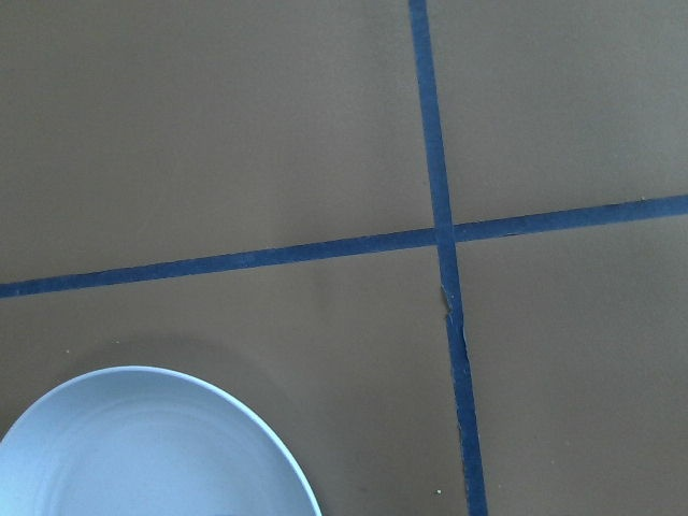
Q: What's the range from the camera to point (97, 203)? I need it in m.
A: 0.331
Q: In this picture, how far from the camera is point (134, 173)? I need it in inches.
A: 12.9
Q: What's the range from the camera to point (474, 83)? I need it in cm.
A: 28.7
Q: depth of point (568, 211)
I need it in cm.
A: 27.4
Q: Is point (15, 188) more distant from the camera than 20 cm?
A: yes
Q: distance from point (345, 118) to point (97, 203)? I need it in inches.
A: 6.9
